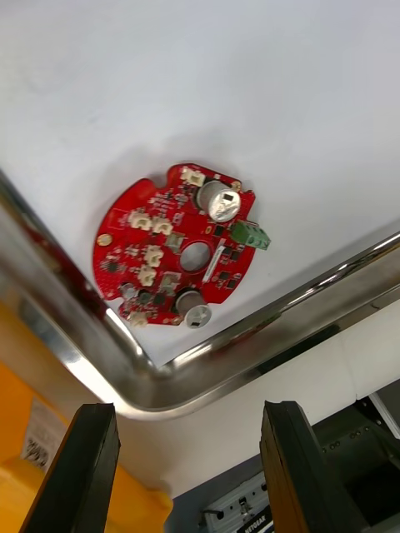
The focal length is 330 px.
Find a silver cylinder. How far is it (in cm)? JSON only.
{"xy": [192, 308], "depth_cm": 17.2}
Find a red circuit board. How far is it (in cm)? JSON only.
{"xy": [118, 254], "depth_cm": 15.8}
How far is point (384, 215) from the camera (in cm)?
20.4
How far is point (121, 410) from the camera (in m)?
0.184
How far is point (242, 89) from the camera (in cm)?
15.2
